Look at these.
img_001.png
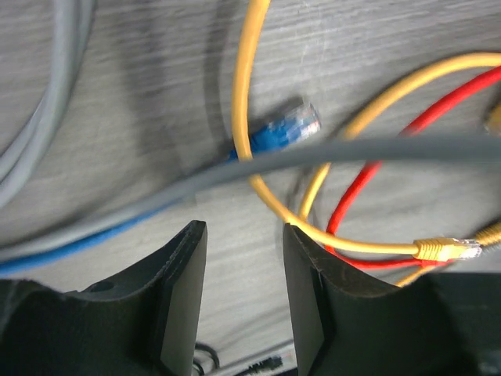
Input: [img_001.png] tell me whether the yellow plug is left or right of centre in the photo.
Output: Right
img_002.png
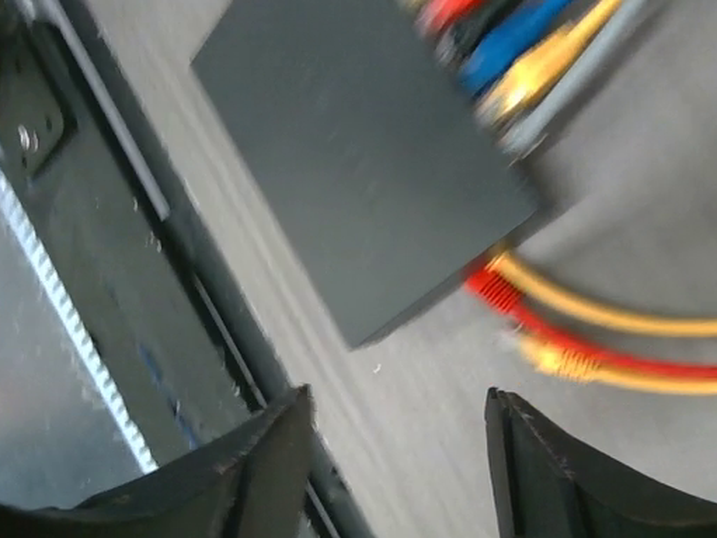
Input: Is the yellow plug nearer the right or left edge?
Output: Right
